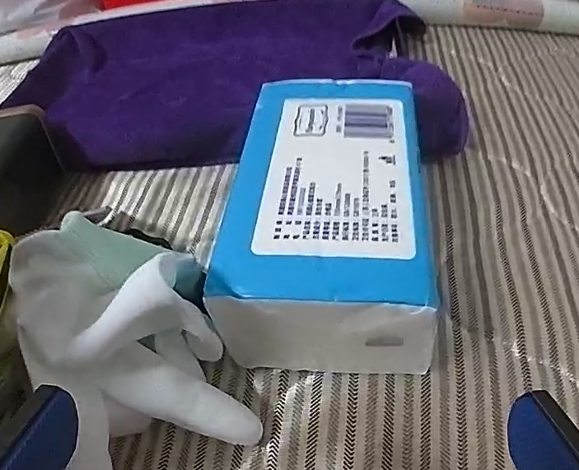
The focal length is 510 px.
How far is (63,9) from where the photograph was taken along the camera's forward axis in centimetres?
52.5

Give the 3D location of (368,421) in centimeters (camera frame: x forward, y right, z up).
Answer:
(20.5, 3.4, -8.0)

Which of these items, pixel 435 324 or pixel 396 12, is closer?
pixel 435 324

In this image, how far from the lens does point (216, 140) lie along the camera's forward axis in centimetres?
32.1

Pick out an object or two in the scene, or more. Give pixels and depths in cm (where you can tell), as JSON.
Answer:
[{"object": "white glove", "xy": [136, 337]}, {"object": "mint sock", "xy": [111, 246], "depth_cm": 20.3}, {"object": "blue tissue pack", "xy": [333, 213], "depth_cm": 20.7}, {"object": "purple cloth", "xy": [202, 81], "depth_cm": 40.7}]

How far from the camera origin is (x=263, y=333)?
0.201 meters

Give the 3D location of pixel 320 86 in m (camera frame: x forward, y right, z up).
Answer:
(0.279, 0.018, 0.085)

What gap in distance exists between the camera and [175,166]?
1.121 ft

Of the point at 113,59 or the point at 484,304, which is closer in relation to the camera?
the point at 484,304

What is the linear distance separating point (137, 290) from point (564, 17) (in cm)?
48.1

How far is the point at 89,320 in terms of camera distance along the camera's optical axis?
0.184 meters

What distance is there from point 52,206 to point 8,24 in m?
0.341

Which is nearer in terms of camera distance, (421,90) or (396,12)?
(421,90)

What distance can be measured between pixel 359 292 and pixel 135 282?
0.079 m

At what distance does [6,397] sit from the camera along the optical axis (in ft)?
0.708

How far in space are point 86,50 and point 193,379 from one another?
0.396 meters

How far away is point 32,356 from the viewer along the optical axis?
18.0cm

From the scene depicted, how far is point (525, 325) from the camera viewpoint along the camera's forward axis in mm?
227
